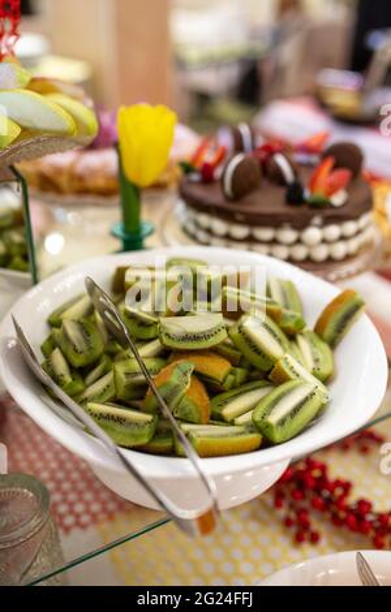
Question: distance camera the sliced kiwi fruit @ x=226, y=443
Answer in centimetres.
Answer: Estimated at 69.9 centimetres.

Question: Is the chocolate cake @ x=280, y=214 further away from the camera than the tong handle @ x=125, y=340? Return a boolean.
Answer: True

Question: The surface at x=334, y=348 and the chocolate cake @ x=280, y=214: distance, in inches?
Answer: My estimate is 11.9 inches.

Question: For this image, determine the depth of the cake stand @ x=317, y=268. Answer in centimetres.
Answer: The cake stand @ x=317, y=268 sits about 108.9 centimetres away.

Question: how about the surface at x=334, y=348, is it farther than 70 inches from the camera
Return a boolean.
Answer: False

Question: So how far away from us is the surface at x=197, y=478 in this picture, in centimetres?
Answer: Looks like 67.2 centimetres.

